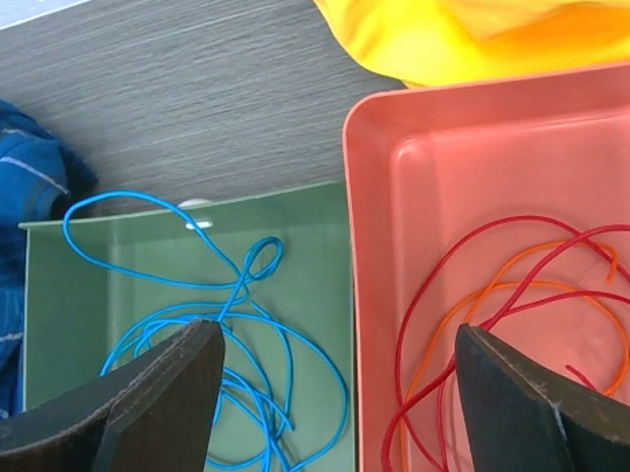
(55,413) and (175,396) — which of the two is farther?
(175,396)

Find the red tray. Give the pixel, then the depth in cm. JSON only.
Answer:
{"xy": [527, 159], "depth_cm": 23.4}

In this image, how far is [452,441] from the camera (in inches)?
9.41

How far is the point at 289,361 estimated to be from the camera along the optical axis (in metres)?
0.283

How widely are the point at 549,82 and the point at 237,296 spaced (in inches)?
7.56

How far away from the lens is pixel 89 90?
0.376 m

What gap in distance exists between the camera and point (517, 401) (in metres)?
0.093

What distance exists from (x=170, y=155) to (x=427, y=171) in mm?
168

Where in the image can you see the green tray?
(186, 231)

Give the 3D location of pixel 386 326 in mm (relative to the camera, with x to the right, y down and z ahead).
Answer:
(32, 40, 235)

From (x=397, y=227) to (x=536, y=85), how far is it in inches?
3.59

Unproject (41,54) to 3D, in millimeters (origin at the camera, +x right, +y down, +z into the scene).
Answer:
(-193, -129, 401)

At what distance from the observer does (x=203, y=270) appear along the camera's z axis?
1.032 feet

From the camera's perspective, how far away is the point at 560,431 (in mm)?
75

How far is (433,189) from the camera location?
0.251 meters

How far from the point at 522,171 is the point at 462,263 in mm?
49

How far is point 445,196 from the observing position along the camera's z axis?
24.9cm

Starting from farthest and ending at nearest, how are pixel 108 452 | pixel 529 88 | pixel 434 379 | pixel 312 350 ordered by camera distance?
pixel 312 350 → pixel 434 379 → pixel 529 88 → pixel 108 452

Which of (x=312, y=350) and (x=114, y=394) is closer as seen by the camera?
(x=114, y=394)
